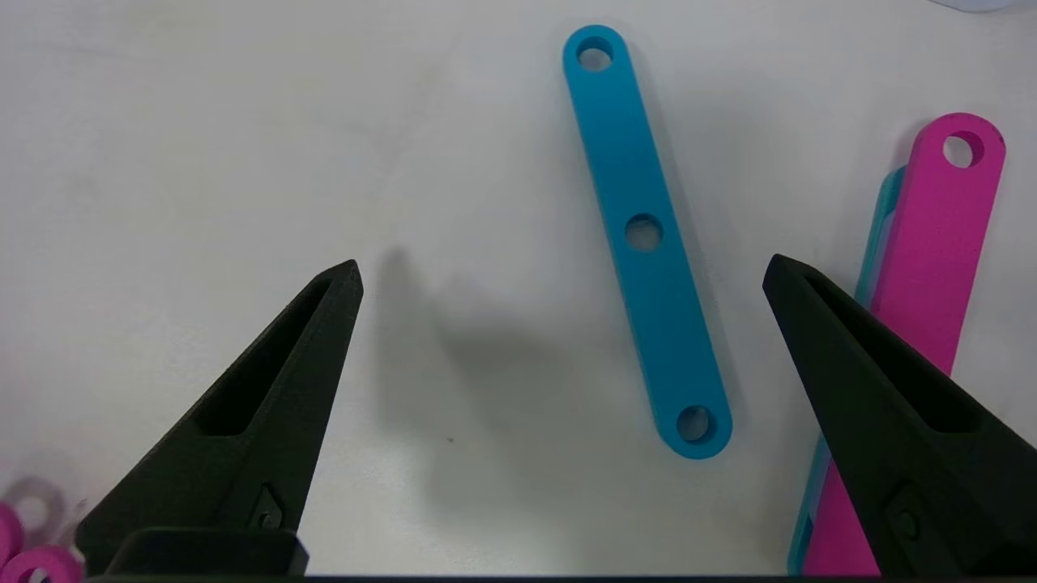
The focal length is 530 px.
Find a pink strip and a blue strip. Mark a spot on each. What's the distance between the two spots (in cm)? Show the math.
Pink strip: pixel (927, 276), depth: about 12.7 cm
Blue strip: pixel (657, 284), depth: about 13.5 cm
Gap across the image: about 6.4 cm
Depth gap = 13.5 - 12.7 = 0.8 cm
Straight-line distance = sqrt(gap across the image^2 + depth gap^2) = sqrt(6.4^2 + 0.8^2) = 6.4 cm
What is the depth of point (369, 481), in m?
0.141
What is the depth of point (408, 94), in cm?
15.4
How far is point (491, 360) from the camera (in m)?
0.143
